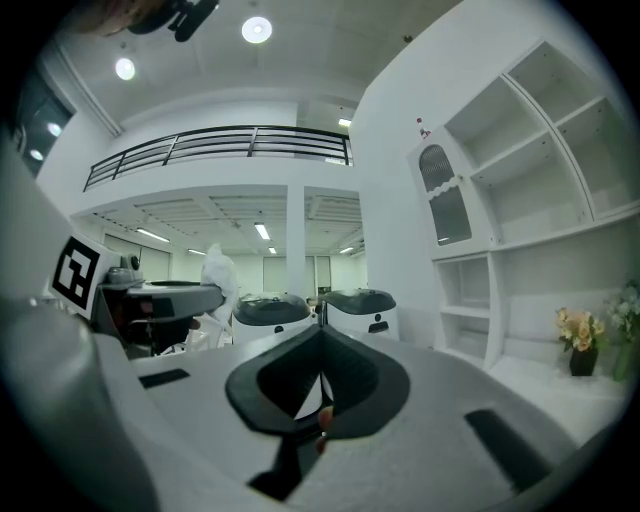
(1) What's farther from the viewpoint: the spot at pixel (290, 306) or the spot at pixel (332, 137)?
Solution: spot at pixel (332, 137)
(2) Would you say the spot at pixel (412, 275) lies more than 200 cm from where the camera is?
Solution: No
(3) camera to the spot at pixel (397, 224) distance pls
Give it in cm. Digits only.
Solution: 131.3
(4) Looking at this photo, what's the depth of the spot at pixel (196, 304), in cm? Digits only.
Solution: 11.7
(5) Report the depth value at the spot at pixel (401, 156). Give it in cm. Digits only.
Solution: 115.4
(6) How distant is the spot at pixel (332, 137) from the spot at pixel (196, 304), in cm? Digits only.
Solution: 309.9
